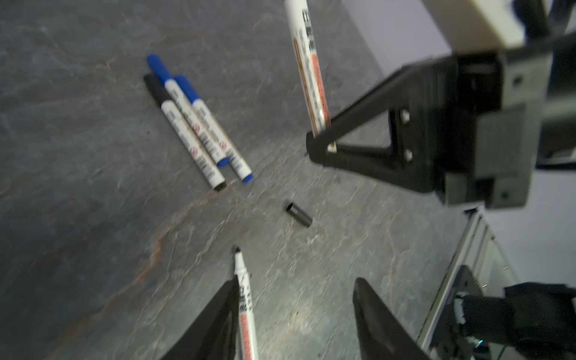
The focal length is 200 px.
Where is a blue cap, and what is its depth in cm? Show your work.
Pixel: (157, 66)
Opposite edges: (149, 55), (167, 80)
Span in pixels = √((167 − 149)² + (80 − 55)²) = 31 px
True span ≈ 3.3 cm
Depth = focal length × true span ÷ span in pixels = 200 × 3.3 ÷ 31 = 21.3 cm
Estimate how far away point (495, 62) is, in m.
0.079
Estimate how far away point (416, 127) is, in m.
0.110
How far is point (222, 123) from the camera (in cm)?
25.0
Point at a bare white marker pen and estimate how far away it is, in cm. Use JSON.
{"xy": [298, 28], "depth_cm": 11.9}
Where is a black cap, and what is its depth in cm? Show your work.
Pixel: (154, 86)
Opposite edges: (147, 74), (164, 101)
Span in pixels = √((164 − 147)² + (101 − 74)²) = 32 px
True span ≈ 3.3 cm
Depth = focal length × true span ÷ span in pixels = 200 × 3.3 ÷ 32 = 20.6 cm
